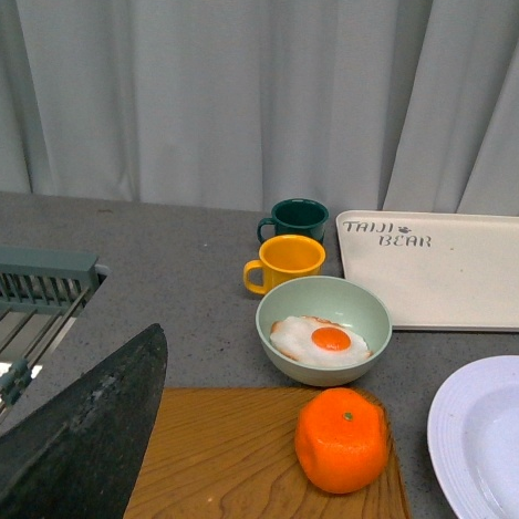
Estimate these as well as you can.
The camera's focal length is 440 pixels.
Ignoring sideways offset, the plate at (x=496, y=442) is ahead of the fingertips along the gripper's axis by 0.178 m.
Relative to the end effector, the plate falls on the right.
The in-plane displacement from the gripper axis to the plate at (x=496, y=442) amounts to 0.158 m right and 0.269 m down.
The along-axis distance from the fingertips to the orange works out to 0.130 m.
